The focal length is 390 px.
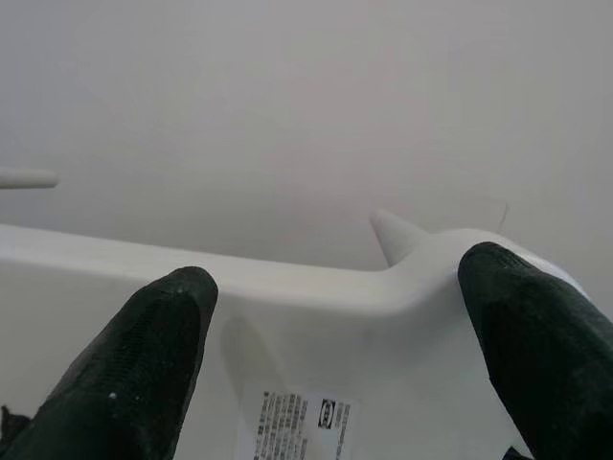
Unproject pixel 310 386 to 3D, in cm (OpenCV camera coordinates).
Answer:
(0.0, 4.9, 12.2)

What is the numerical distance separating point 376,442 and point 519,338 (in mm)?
71

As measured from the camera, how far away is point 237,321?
121mm

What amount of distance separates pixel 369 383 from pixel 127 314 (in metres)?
0.076

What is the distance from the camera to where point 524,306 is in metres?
0.070

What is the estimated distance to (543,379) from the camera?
0.208 ft

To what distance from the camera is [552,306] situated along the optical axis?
0.067 meters

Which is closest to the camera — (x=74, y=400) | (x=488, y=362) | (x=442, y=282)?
(x=74, y=400)

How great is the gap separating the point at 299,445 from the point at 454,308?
6.8 centimetres

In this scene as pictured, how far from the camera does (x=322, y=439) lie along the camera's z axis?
125 mm

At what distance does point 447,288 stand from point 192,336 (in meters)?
0.068

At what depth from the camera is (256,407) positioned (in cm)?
12.6

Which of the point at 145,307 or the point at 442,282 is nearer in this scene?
the point at 145,307

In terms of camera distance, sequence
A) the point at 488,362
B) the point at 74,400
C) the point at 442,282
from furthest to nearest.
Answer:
the point at 442,282
the point at 488,362
the point at 74,400

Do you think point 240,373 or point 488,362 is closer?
point 488,362

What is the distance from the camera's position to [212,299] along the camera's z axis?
0.091m

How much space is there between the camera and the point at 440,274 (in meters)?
0.108

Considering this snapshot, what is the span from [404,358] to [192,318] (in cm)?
6.5

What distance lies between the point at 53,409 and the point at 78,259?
0.077m

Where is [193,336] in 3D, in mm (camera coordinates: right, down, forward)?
(-23, 21, 78)

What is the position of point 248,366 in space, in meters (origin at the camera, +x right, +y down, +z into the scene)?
(-0.020, 0.044, 0.124)

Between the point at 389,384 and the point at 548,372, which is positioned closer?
the point at 548,372

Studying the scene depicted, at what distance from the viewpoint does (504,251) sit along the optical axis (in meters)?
0.087
